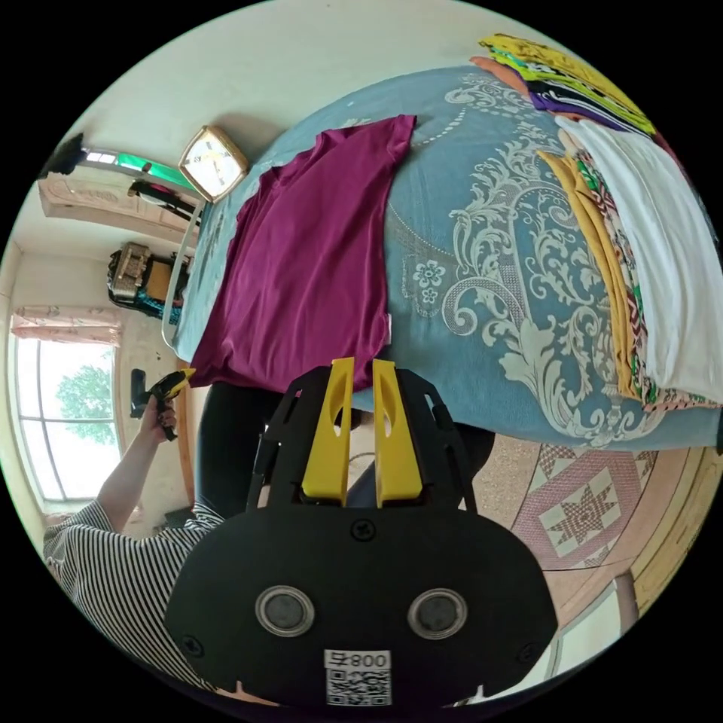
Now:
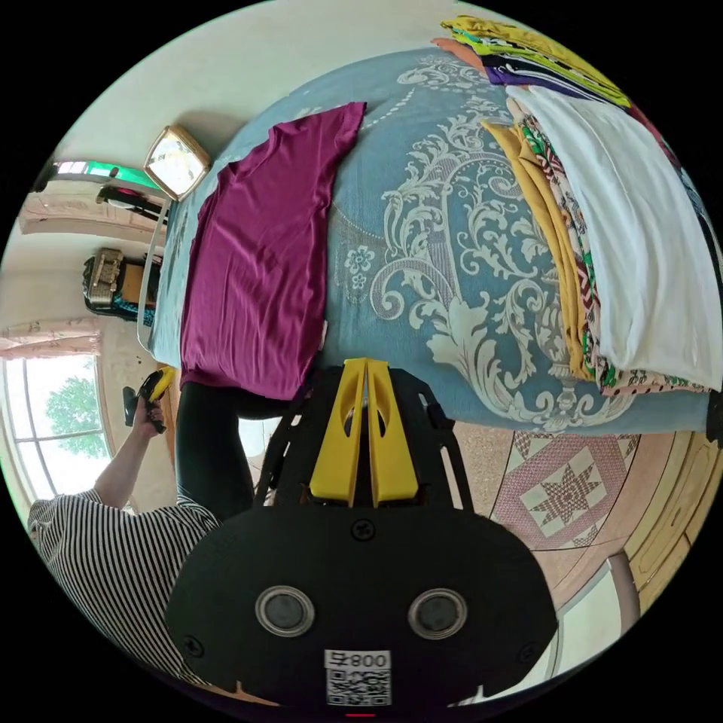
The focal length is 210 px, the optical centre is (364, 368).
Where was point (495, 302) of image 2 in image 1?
[560, 325]
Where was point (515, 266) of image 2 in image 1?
[576, 294]
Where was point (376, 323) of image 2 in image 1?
[449, 338]
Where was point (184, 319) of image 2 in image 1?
[215, 319]
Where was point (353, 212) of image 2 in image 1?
[420, 227]
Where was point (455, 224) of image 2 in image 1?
[523, 249]
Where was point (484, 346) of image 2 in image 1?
[551, 366]
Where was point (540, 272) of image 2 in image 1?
[595, 300]
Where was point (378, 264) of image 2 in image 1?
[449, 280]
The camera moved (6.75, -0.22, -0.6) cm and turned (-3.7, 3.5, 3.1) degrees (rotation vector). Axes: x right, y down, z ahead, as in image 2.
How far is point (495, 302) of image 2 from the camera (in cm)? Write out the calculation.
In image 1: (560, 325)
Lens distortion: too large to triangulate
Depth by eye ~ 18.0 cm
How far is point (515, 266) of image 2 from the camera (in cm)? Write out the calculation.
In image 1: (576, 294)
Lens distortion: too large to triangulate
Depth by eye ~ 16.8 cm
